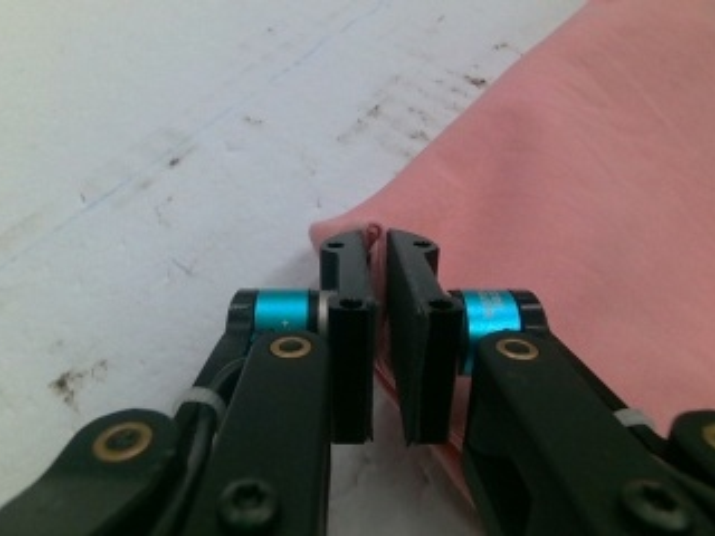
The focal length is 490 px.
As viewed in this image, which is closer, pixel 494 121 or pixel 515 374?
pixel 515 374

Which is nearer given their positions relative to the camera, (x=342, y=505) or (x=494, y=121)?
(x=342, y=505)

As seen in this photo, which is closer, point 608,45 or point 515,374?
point 515,374

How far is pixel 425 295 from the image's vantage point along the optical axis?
86 mm

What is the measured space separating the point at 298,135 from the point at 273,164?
17 millimetres

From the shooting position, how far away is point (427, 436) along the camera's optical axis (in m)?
0.089

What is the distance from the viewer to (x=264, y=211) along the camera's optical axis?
14.9cm

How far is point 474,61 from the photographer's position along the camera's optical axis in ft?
0.694

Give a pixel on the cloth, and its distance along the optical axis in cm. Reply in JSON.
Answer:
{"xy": [637, 211], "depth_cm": 17.0}

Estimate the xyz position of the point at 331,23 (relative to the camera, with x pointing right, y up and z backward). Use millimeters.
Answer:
(-11, 107, -211)

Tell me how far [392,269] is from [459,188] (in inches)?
2.65

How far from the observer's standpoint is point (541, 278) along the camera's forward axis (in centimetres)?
14.2

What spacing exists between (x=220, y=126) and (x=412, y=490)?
5.09 inches

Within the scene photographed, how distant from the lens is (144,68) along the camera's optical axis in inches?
6.98

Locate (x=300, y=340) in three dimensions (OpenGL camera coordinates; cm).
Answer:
(-0.9, -1.1, -7.5)

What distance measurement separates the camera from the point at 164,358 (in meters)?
0.119

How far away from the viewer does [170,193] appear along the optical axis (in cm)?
14.8

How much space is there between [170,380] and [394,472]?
5.8cm
